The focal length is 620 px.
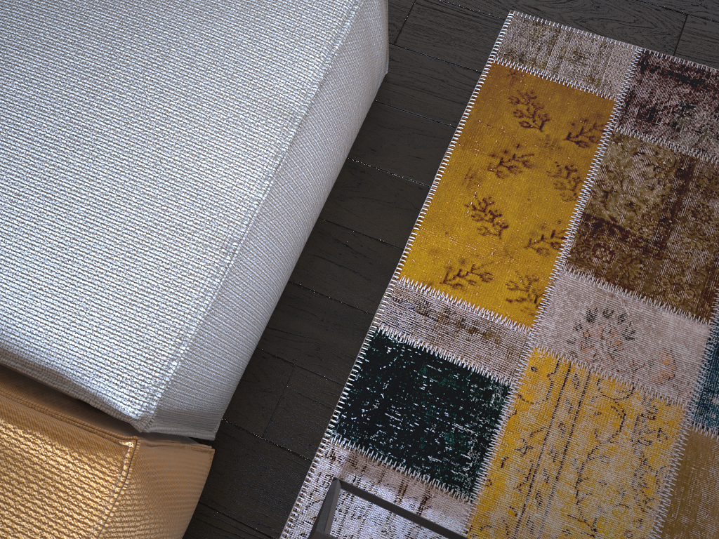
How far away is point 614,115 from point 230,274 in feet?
2.92

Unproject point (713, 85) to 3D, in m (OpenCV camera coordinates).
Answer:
(0.75, -0.40, 1.32)

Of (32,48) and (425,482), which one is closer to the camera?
(32,48)

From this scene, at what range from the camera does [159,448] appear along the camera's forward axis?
94 cm

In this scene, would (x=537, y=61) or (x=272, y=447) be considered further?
(x=537, y=61)

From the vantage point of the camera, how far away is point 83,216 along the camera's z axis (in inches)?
36.2

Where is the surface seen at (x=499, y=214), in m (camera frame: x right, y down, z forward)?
(0.29, -0.12, 1.27)

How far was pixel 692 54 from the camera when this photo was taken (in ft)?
4.45

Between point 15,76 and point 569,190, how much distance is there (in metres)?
1.02

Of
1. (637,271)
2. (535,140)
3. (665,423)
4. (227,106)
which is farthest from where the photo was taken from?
(535,140)

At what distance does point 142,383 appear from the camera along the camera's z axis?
0.87 meters

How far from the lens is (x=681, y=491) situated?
1.09 metres

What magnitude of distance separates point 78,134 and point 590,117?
996mm

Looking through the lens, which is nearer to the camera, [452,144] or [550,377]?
[550,377]

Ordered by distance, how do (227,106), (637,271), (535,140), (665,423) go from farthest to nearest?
1. (535,140)
2. (637,271)
3. (665,423)
4. (227,106)

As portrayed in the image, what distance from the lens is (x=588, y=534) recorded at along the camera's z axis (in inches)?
42.5

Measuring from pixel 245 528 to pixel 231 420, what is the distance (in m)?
0.20

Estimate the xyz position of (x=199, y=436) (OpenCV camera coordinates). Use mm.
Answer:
(-283, 288, 1101)

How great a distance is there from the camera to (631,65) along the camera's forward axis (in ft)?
4.43

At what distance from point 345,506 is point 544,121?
88 cm

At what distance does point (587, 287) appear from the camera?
1.21 m

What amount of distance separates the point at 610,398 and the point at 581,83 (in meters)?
0.67

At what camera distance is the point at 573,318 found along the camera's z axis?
1195mm
